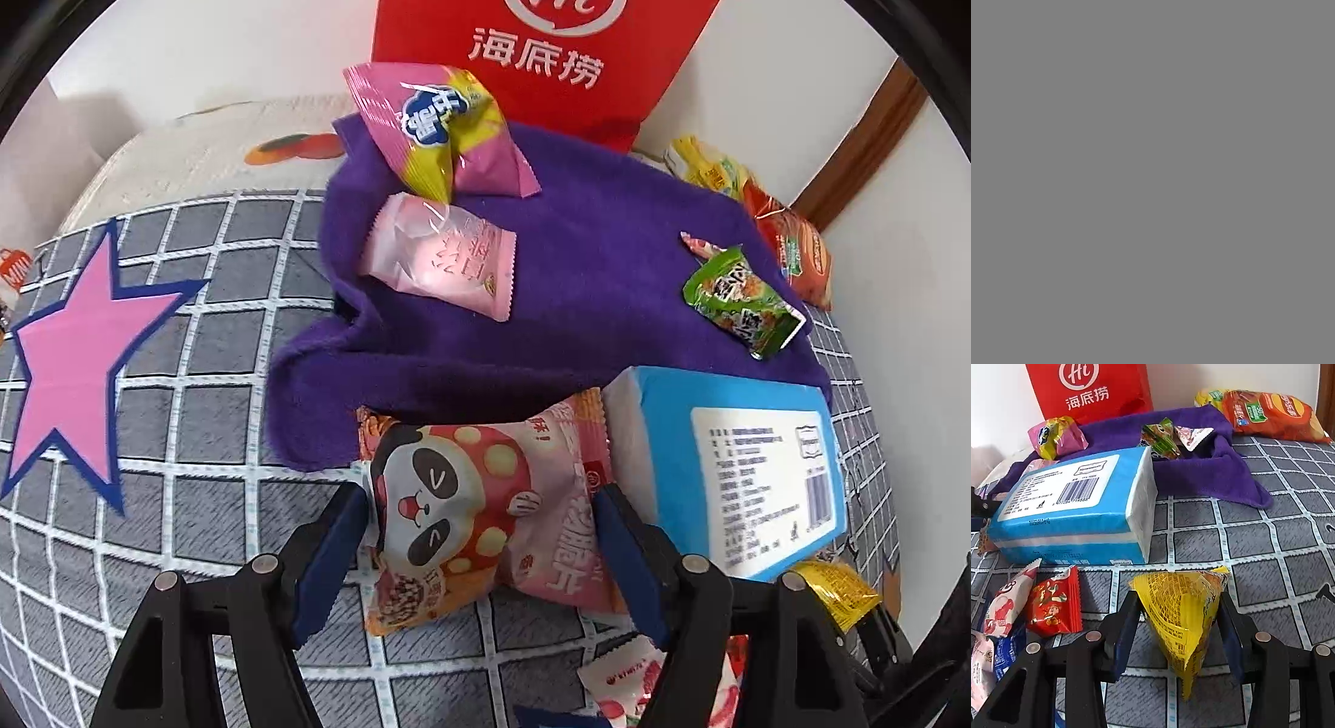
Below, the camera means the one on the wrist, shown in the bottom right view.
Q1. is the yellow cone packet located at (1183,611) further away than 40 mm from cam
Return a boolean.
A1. True

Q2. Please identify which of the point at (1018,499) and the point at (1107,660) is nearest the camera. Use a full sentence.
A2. Of the point at (1018,499) and the point at (1107,660), the lower depth value goes to the point at (1107,660).

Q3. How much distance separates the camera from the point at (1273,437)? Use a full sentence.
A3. Along the camera's viewing axis, the point at (1273,437) is 258 mm out.

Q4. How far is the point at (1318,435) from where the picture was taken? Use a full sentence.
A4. From the viewpoint of this photo, the point at (1318,435) is 232 mm away.

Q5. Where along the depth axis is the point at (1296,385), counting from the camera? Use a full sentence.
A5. The point at (1296,385) is at a depth of 320 mm.

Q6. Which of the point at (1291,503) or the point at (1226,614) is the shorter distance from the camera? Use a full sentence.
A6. Out of the point at (1291,503) and the point at (1226,614), closest to the camera is the point at (1226,614).

